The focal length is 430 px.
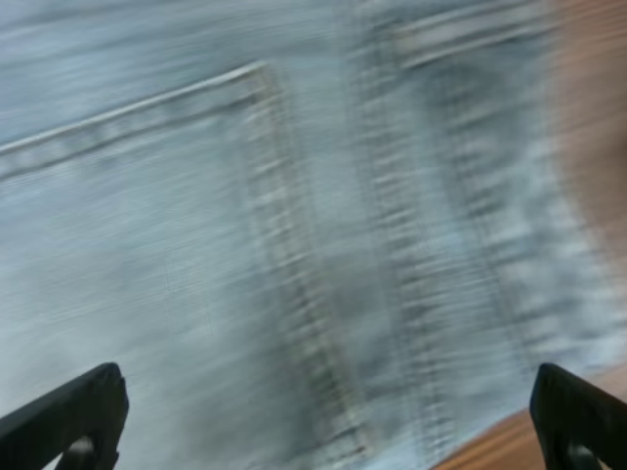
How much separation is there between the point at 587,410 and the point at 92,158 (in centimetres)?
16.7

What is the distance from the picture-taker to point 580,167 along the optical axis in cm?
18.6

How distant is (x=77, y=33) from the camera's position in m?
0.154

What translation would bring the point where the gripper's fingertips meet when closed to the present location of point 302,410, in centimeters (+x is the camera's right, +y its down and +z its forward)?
(-0.8, 4.1, 8.6)

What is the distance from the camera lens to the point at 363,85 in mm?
169

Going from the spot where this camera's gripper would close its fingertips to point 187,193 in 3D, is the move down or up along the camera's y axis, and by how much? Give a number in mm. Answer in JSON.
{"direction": "up", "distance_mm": 50}

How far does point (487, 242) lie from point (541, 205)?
0.099ft

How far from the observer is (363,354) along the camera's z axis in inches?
7.18

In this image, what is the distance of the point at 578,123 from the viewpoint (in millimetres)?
183

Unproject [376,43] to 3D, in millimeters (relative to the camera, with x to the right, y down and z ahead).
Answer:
(25, -76, 168)

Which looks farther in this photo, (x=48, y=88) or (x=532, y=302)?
(x=532, y=302)

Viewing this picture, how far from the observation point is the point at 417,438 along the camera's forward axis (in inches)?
7.51

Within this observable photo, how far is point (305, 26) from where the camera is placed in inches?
6.43

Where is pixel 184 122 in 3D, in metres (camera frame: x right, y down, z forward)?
(-0.048, -0.042, 0.162)

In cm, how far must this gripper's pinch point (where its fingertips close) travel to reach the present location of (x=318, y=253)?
8.4

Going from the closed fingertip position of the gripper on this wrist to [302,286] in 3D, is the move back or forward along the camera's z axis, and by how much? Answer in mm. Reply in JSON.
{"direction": "forward", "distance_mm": 80}

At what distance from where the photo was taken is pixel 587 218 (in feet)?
0.622

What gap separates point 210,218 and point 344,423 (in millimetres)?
105

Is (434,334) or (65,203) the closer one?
(65,203)

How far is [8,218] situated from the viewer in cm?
15.8

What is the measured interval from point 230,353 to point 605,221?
0.590ft

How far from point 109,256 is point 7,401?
0.068 meters

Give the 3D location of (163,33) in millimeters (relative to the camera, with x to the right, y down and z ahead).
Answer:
(-55, -74, 157)

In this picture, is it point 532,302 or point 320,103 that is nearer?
point 320,103

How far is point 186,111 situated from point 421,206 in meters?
0.101
